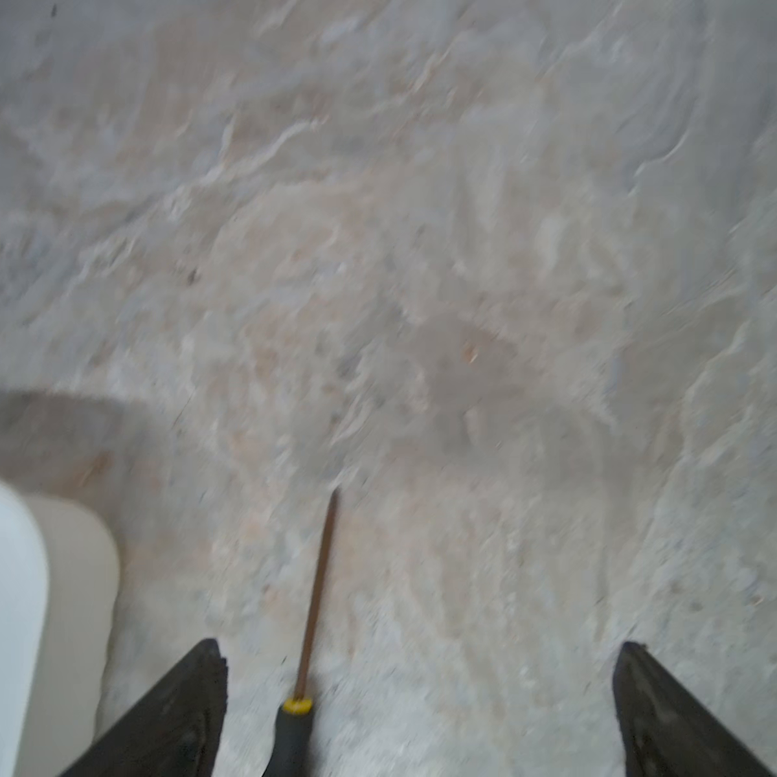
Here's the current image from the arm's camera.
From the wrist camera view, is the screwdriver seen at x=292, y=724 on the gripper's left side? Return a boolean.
True
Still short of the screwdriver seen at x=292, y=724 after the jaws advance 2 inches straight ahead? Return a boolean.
True
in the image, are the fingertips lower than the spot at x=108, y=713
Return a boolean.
False
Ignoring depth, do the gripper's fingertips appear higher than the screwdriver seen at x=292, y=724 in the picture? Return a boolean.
True
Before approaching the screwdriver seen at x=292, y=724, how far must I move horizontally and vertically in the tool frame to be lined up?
Left by 2.6 inches / down by 5.5 inches
